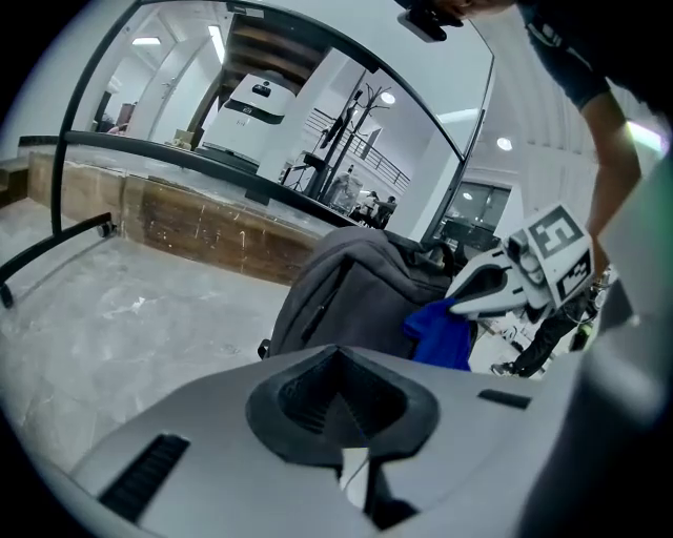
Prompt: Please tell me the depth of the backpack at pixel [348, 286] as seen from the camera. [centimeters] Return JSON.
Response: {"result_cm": 16.8}

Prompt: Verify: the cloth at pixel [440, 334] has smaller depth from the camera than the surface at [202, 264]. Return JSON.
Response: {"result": true}

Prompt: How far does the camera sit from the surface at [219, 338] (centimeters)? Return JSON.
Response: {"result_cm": 36.0}

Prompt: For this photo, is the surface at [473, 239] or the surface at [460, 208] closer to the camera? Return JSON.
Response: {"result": "surface at [473, 239]"}

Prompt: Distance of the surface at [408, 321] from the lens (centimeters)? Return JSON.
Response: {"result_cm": 19.0}

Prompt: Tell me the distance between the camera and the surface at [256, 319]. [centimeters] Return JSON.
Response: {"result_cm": 49.1}

